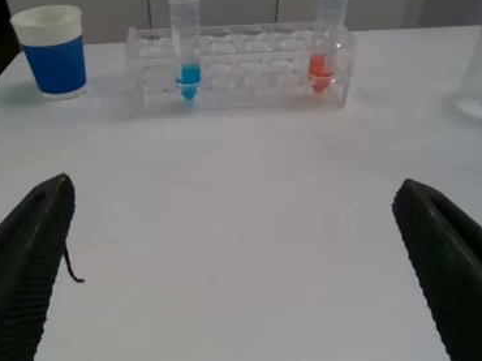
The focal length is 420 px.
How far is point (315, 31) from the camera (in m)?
0.44
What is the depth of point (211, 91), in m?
0.46
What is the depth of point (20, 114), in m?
0.49
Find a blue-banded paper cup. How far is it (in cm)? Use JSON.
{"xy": [47, 25], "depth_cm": 44.2}
